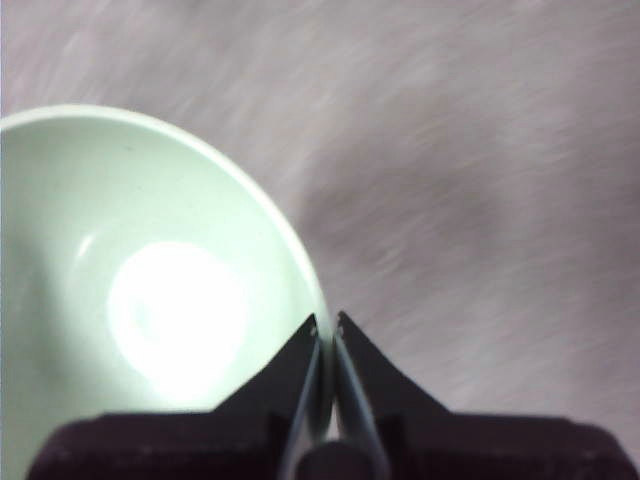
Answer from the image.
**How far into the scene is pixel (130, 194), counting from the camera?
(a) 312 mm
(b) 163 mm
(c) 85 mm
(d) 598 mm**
b

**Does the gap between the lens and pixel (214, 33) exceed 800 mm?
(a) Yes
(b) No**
b

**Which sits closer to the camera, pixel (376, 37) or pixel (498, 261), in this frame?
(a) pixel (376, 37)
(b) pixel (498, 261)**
b

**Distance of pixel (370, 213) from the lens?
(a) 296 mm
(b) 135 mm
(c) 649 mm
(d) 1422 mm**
a

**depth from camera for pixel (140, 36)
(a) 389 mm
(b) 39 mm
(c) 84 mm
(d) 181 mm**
a

